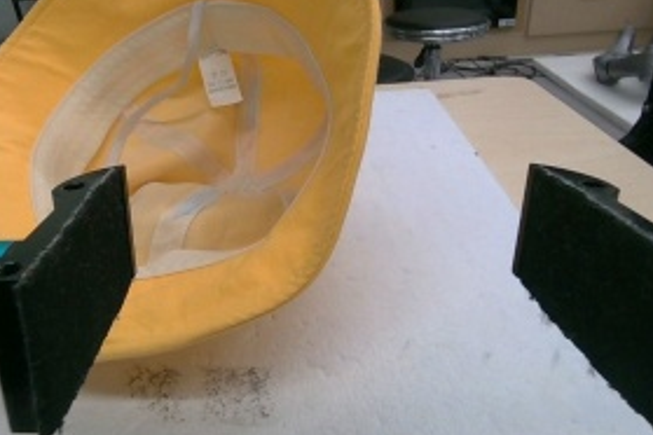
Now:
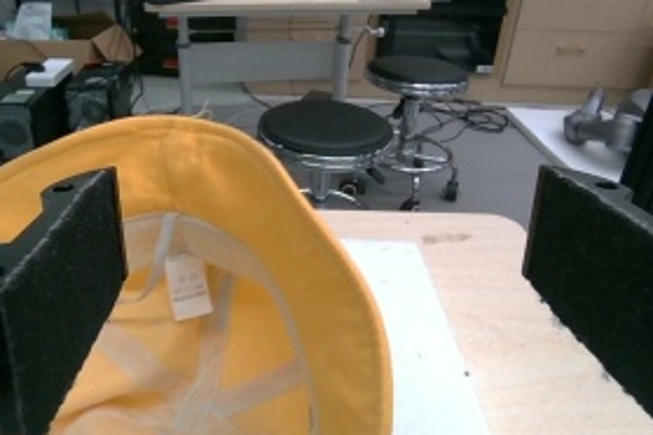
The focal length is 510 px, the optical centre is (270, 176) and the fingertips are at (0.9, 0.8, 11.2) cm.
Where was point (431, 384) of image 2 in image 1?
[445, 161]
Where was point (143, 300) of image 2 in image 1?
[182, 100]
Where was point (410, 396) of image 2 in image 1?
[426, 167]
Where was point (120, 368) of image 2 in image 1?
[170, 148]
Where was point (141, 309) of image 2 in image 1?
[181, 109]
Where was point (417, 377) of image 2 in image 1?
[432, 158]
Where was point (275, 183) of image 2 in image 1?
out of view
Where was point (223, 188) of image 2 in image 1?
out of view
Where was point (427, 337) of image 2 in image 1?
[441, 137]
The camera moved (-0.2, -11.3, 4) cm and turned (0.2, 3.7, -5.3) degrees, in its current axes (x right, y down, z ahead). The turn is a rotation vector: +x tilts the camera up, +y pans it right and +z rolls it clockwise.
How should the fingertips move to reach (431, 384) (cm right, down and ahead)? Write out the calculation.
Match in image 1: (445, 161)
Lens distortion: small
Without the rotation = (445, 161) rotated by (-0.2, -3.7, 5.3) degrees = (410, 177)
Parallax in y = 177 − 384 = -207 px
Pixels from centre = 177 − 176 = 1 px
Depth = (focal length × move down − pixels from centre × move ahead) / parallax = (510 × (-11.3) − 1 × 4) / (-207) = (-5763 − 4) / (-207) = -5767 / (-207) = 27.9 cm
Right of the camera = (x − centre x) × depth / focal length = (431 − 270) × 27.9 / 510 = 8.8 cm
Down from the camera = (y − centre y) × depth / focal length = (384 − 176) × 27.9 / 510 = 11.4 cm
Offset = (right, down, depth) − fingertips = (8.8, 11.4, 27.9) − (0.9, 0.8, 11.2) = (7.9, 10.6, 16.7) cm
Between the fingers? no
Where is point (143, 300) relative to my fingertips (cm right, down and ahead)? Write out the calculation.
Match in image 1: (182, 100)
Lens distortion: small
Without the rotation = (182, 100) rotated by (-0.2, -3.7, 5.3) degrees = (155, 91)
Parallax in y = 91 − 300 = -209 px
Pixels from centre = 91 − 176 = -85 px
Depth = (focal length × move down − pixels from centre × move ahead) / parallax = (510 × (-11.3) − (-85) × 4) / (-209) = (-5763 − (-340)) / (-209) = -5423 / (-209) = 25.9 cm
Right of the camera = (x − centre x) × depth / focal length = (143 − 270) × 25.9 / 510 = -6.4 cm
Down from the camera = (y − centre y) × depth / focal length = (300 − 176) × 25.9 / 510 = 6.3 cm
Offset = (right, down, depth) − fingertips = (-6.4, 6.3, 25.9) − (0.9, 0.8, 11.2) = (-7.3, 5.5, 14.7) cm
Between the fingers? no
